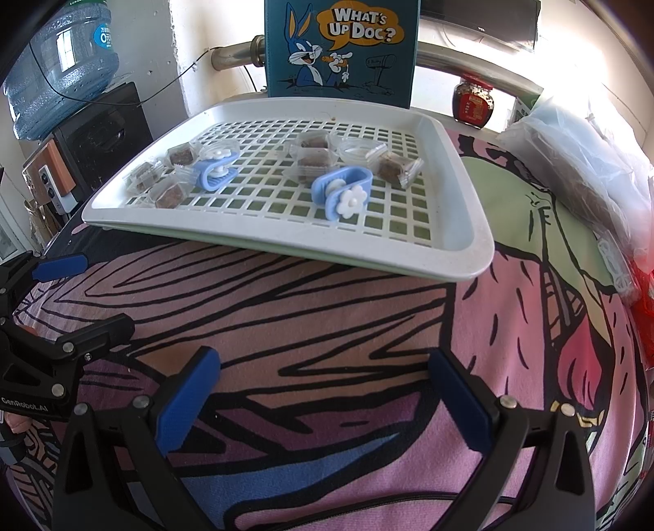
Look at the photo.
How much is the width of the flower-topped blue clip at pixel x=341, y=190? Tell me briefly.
That'd be about 36 mm.
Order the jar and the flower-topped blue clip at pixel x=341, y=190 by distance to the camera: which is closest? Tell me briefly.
The flower-topped blue clip is closer to the camera.
